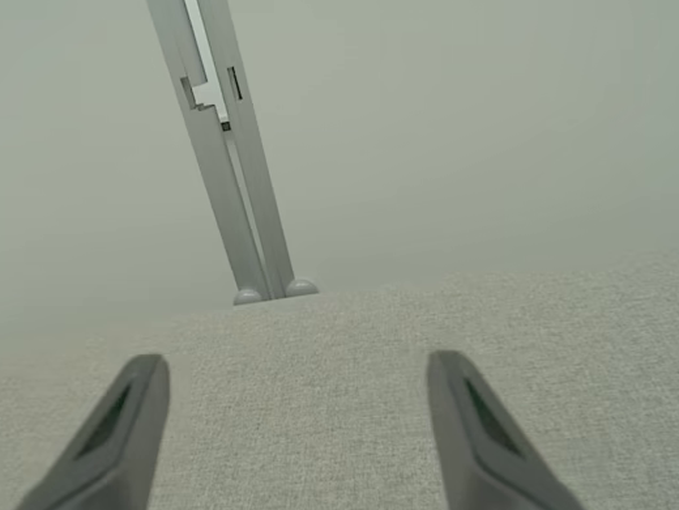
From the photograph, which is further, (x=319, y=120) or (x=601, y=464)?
(x=319, y=120)

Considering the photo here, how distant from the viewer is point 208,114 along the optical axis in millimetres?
740

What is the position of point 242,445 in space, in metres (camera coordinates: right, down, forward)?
(-0.049, 0.098, 0.320)

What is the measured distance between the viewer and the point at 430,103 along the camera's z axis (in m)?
0.727

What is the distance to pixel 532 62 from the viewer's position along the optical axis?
0.707 meters

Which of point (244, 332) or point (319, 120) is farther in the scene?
point (319, 120)

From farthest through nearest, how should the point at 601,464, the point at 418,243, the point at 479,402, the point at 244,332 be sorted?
the point at 418,243 > the point at 244,332 > the point at 601,464 > the point at 479,402

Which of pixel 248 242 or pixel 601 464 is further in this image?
pixel 248 242

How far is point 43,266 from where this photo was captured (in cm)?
82.2

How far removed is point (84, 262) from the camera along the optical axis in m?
0.819

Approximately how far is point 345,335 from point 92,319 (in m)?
0.561

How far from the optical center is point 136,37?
70.8 centimetres

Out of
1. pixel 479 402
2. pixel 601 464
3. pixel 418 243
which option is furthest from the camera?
pixel 418 243

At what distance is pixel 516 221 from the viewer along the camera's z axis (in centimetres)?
77.7

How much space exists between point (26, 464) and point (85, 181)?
500mm

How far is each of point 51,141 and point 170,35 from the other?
0.195 m

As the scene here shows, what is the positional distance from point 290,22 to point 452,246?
1.024ft

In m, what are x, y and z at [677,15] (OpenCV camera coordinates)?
(0.327, -0.232, 0.684)

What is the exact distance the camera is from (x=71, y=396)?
0.401 metres

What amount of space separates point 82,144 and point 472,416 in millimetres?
753

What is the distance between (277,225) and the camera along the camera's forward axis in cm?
79.2

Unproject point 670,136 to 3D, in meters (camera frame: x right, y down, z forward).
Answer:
(0.348, -0.123, 0.732)

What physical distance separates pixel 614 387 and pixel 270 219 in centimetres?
52.9
